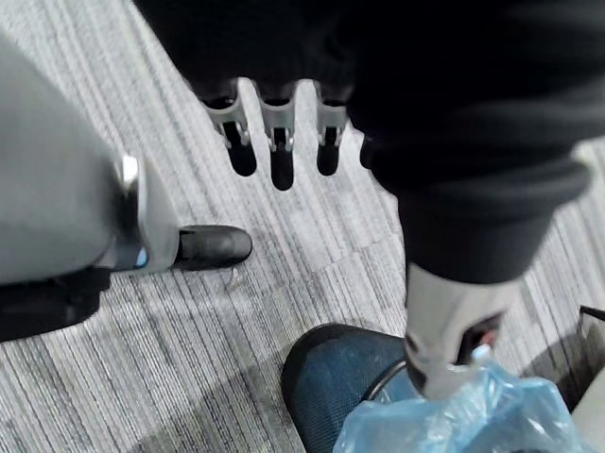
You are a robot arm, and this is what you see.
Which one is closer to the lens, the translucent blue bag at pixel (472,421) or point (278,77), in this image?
Point (278,77).

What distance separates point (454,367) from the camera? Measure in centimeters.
7.8 centimeters.

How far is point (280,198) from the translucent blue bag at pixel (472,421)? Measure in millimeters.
412 millimeters.

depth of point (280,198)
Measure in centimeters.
51.4 centimeters.

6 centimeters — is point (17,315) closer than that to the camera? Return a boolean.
False

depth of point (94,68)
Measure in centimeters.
43.6 centimeters.

